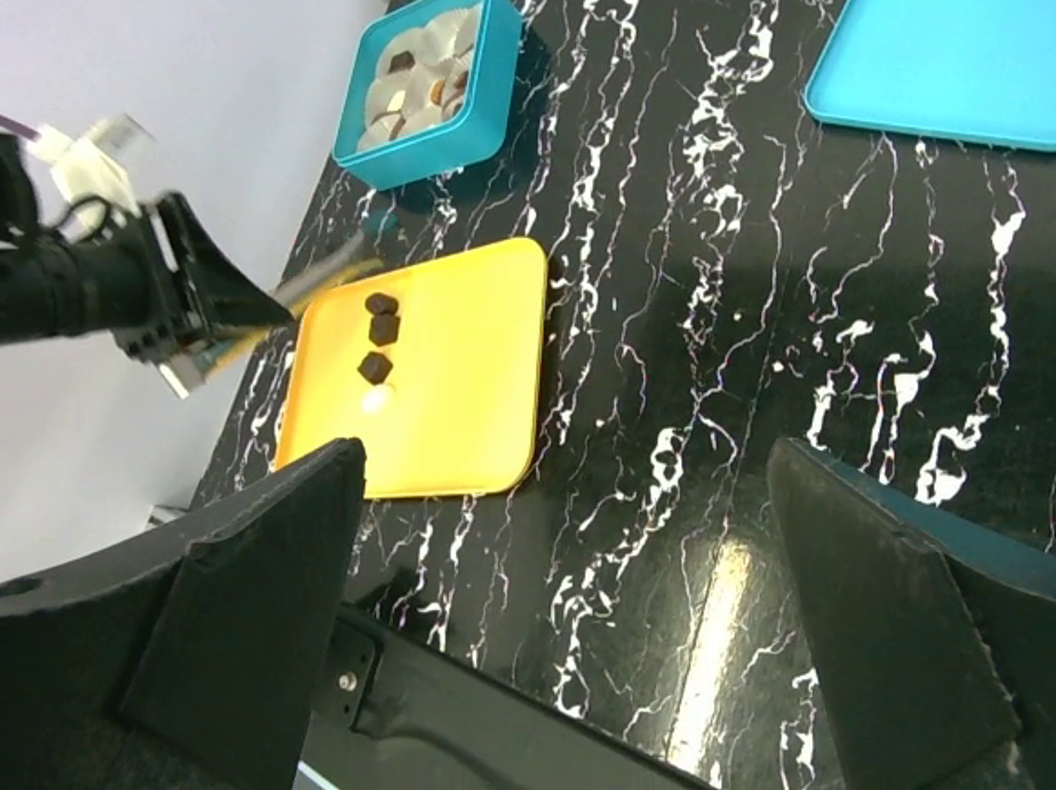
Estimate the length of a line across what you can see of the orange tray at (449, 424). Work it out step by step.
True size: about 22.2 cm
Edge pixels: (401, 497), (419, 265)
Size in pixels = sqrt((419 - 401)^2 + (497 - 265)^2) = 233 px
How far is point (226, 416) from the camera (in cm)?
80.8
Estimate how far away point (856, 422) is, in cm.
43.4
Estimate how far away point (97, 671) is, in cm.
6.7
